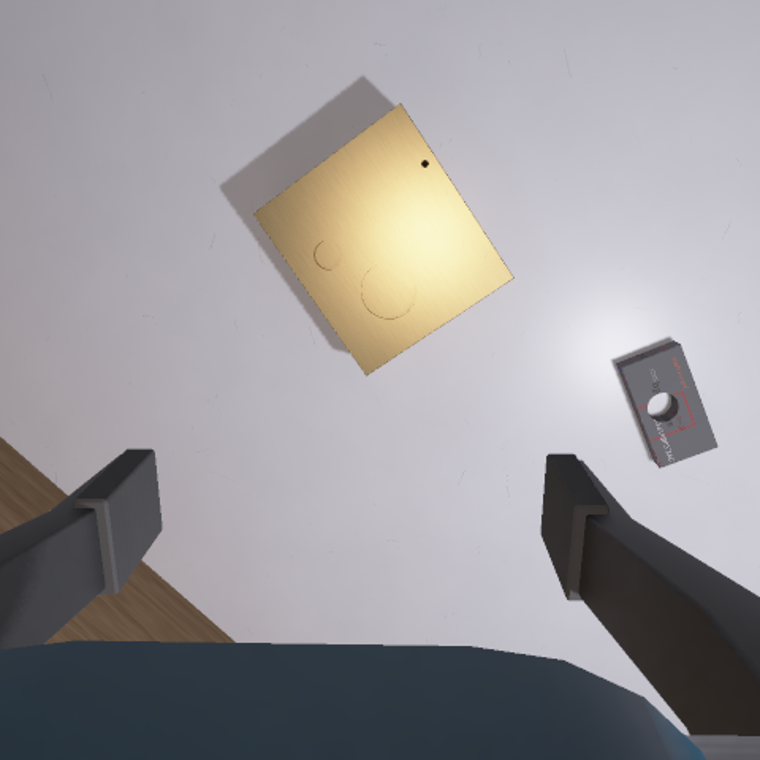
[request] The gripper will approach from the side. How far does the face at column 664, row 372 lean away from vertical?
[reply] 90°
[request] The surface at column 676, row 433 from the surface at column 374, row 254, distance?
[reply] 9.7 inches
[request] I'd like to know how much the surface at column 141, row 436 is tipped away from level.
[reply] 0°
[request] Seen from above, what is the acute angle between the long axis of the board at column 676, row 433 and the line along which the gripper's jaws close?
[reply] 66°
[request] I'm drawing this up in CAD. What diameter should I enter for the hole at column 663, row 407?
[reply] 0.8 inches
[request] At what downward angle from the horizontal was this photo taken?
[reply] 76°
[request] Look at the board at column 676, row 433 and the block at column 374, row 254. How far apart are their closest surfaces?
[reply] 4.0 inches
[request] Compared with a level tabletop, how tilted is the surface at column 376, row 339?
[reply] 0°
